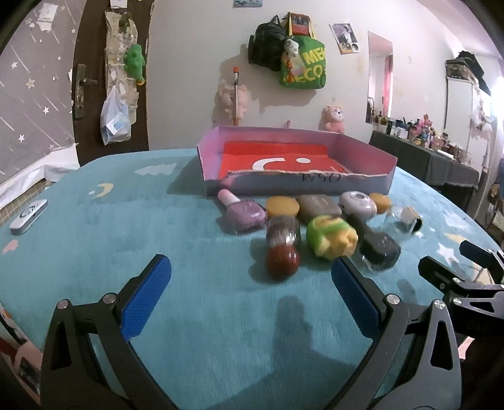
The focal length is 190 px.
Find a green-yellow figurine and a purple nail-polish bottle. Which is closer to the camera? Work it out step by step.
Green-yellow figurine: pixel (331, 238), depth ≈ 14.3 cm
Purple nail-polish bottle: pixel (245, 215), depth ≈ 19.0 cm
Depths: 14.3 < 19.0
Closer: green-yellow figurine
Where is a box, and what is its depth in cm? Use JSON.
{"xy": [371, 167], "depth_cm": 32.9}
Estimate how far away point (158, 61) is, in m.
1.03
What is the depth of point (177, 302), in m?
0.12
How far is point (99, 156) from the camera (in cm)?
74.2
